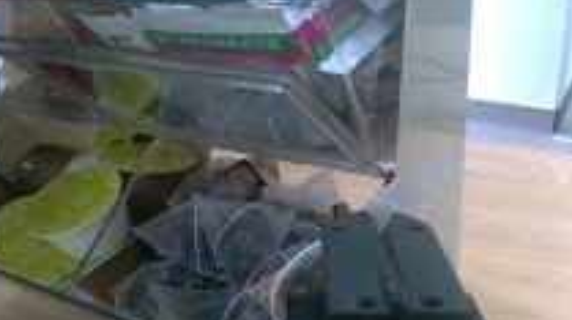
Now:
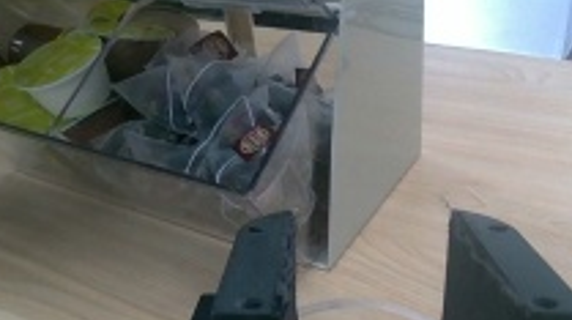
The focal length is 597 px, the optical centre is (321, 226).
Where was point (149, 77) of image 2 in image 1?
[172, 217]
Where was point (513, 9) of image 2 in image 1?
[504, 60]
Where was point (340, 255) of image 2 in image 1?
out of view
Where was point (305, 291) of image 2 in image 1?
out of view
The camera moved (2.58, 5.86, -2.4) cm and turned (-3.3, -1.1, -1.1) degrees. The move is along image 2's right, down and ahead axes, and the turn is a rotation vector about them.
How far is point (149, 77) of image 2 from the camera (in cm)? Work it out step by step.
Match in image 1: (172, 217)
Lens distortion: small
Corrected for the turn = (172, 217) rotated by (3.3, 1.1, 1.1) degrees = (184, 180)
Disparity in y = 180 − 77 = 103 px
Pixels from centre = 180 − 226 = -46 px
Depth = (focal length × move down − pixels from centre × move ahead) / disparity = (597 × 5.86 − (-46) × (-2.4)) / 103 = (3498.42 − 110.4) / 103 = 3388.02 / 103 = 32.9 cm
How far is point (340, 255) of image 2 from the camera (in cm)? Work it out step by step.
Match in image 1: out of view, so can't triangulate
Depth ≈ 32.2 cm
